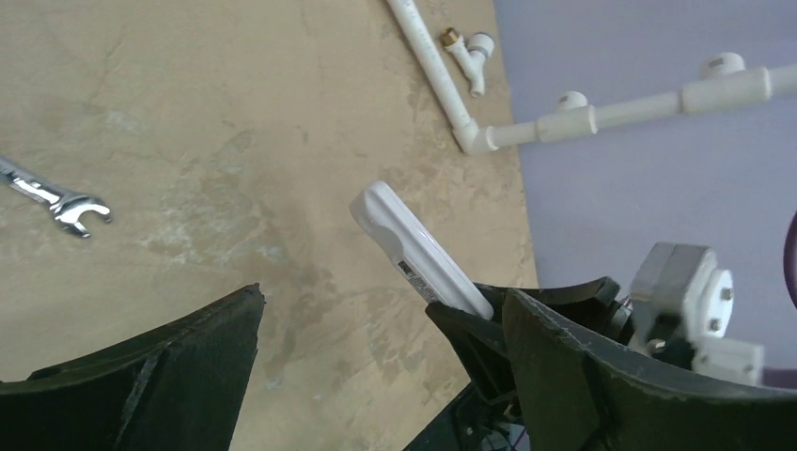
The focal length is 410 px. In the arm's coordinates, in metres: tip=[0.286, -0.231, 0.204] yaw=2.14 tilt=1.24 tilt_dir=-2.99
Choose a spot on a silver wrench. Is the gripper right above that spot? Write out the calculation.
Silver wrench: pixel (68, 204)
Going straight down, the gripper lands at: (175, 302)
Error right in the picture ~ -0.065 m
Error up in the picture ~ 0.052 m
Picture right, in the arm's axes = (cos(yaw), sin(yaw)) = (cos(2.14), sin(2.14)) = (-0.539, 0.842)
Picture up, in the arm's axes = (-sin(yaw), cos(yaw)) = (-0.842, -0.539)
Move = error right * picture right + error up * picture up = -0.065 * (-0.539, 0.842) + 0.052 * (-0.842, -0.539) = (-0.009, -0.083) m
Goal = tip + move = (0.286, -0.231) + (-0.009, -0.083) = (0.277, -0.314) m
Distance to move = sqrt((-0.009)**2 + (-0.083)**2) = 0.083 m
Lined up (within 0.02 m)? 0.083 >= 0.02, so no
